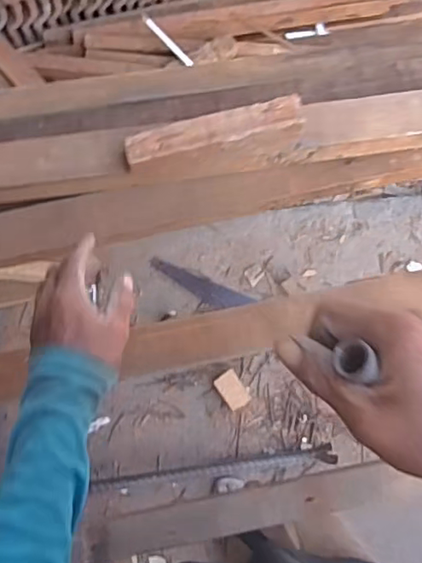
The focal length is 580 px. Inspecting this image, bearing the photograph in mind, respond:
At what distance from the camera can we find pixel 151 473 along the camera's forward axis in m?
1.355

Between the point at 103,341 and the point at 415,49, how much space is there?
2.024 feet

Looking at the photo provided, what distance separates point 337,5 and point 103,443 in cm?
135.0

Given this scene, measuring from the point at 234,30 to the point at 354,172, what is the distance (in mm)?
1008

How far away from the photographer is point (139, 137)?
24.18 inches

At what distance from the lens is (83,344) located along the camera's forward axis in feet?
1.577

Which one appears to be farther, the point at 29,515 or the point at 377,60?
the point at 377,60

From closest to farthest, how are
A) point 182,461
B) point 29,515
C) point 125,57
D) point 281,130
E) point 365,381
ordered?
point 365,381 → point 29,515 → point 281,130 → point 182,461 → point 125,57

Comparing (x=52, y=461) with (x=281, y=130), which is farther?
(x=281, y=130)

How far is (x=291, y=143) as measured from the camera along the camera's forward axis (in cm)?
65.6

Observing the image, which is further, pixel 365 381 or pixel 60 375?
pixel 60 375

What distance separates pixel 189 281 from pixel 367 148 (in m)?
0.844

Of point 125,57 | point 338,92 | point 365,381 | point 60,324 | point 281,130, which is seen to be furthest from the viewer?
point 125,57

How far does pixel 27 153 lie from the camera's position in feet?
2.121

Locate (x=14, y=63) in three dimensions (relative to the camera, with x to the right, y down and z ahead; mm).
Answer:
(-506, -563, 1418)

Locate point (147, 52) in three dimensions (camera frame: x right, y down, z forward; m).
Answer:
(-0.175, -0.630, 1.535)

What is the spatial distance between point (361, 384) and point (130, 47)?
1419 mm

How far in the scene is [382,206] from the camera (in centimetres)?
155.6

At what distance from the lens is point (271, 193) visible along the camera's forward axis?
69.7 centimetres

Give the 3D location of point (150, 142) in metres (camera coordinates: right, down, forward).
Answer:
(-0.066, -0.152, 0.613)

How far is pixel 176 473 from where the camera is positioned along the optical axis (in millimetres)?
1365

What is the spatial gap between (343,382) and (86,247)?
0.952 ft

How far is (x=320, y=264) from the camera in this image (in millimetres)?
1514
